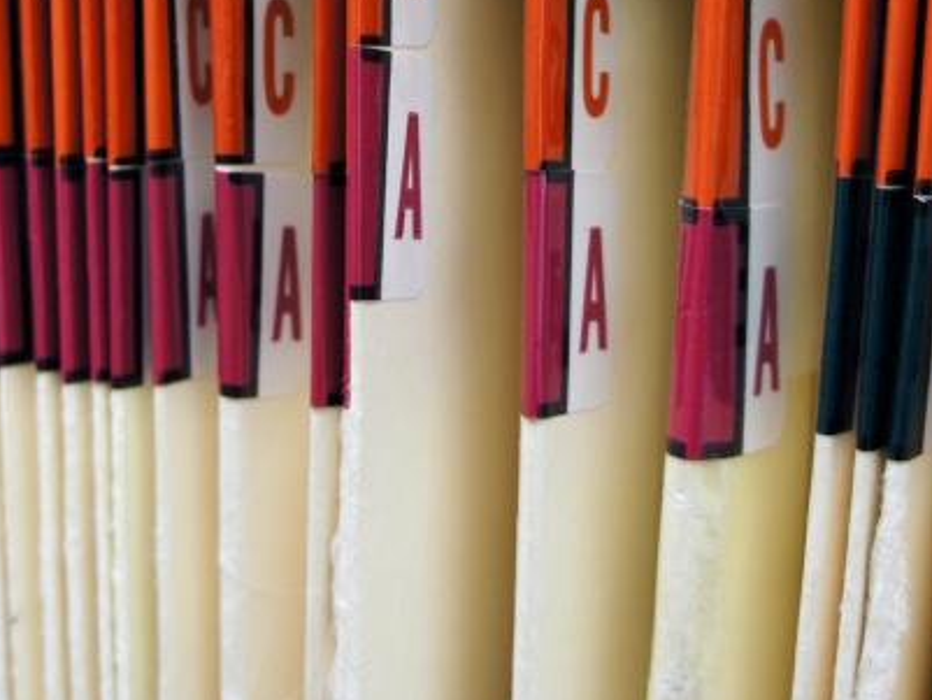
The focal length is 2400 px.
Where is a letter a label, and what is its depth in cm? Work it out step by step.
Location: (407, 177)
Edges: (407, 298), (410, 54)
Size in pixels = sqrt((410 - 407)^2 + (298 - 54)^2) = 244 px
Actual size ≈ 3.7 cm
Distance = focal length * actual size / size in pixels = 2400 * 3.7 / 244 = 36.4 cm
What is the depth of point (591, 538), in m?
0.37
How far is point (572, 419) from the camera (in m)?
0.36
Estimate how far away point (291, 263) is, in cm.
39.3
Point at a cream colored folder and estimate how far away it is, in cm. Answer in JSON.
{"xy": [431, 305], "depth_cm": 37.6}
